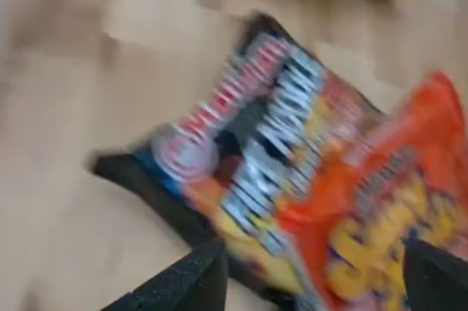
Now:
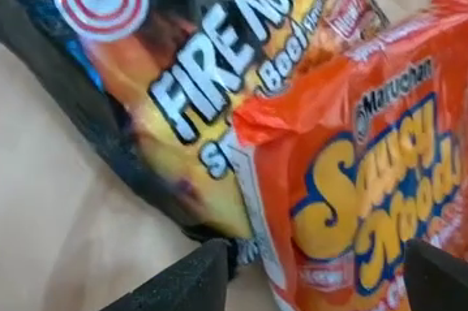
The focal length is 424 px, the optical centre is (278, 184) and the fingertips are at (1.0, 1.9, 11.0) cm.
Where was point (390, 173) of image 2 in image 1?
[392, 232]
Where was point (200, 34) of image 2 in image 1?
[246, 162]
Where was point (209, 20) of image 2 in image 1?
[250, 152]
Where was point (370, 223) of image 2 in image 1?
[382, 269]
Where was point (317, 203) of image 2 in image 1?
[340, 263]
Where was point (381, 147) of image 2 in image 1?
[381, 216]
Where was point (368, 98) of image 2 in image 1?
[364, 186]
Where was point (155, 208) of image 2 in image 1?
[236, 281]
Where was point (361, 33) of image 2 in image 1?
[359, 131]
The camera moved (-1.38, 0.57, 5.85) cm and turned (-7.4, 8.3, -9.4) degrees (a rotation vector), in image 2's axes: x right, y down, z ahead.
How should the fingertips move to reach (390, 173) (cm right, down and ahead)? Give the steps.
Match in image 1: (392, 232)
Lens distortion: small
Corrected for the turn = (392, 232) rotated by (7.4, -8.3, 9.4) degrees = (323, 189)
Shift in x = 323 − 390 = -67 px
Pixels from centre = 323 − 278 = 45 px
Depth = (focal length × move right − pixels from centre × move ahead) / shift = (424 × (-1.38) − 45 × 5.85) / (-67) = (-585.12 − 263.25) / (-67) = -848.37 / (-67) = 12.7 cm
Right of the camera = (x − centre x) × depth / focal length = (390 − 278) × 12.7 / 424 = 3.4 cm
Down from the camera = (y − centre y) × depth / focal length = (173 − 184) × 12.7 / 424 = -0.3 cm
Offset = (right, down, depth) − fingertips = (3.4, -0.3, 12.7) − (1.0, 1.9, 11.0) = (2.4, -2.2, 1.7) cm
Would the fingertips close on that exact spot? no
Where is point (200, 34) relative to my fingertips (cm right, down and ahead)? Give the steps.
Match in image 1: (246, 162)
Lens distortion: small
Corrected for the turn = (246, 162) rotated by (7.4, -8.3, 9.4) degrees = (191, 95)
Shift in y = 95 − 34 = 61 px
Pixels from centre = 95 − 184 = -89 px
Depth = (focal length × move down − pixels from centre × move ahead) / shift = (424 × 0.57 − (-89) × 5.85) / 61 = (241.68 − (-520.65)) / 61 = 762.33 / 61 = 12.5 cm
Right of the camera = (x − centre x) × depth / focal length = (200 − 278) × 12.5 / 424 = -2.3 cm
Down from the camera = (y − centre y) × depth / focal length = (34 − 184) × 12.5 / 424 = -4.4 cm
Offset = (right, down, depth) − fingertips = (-2.3, -4.4, 12.5) − (1.0, 1.9, 11.0) = (-3.3, -6.3, 1.5) cm
Would the fingertips close on that exact spot? no
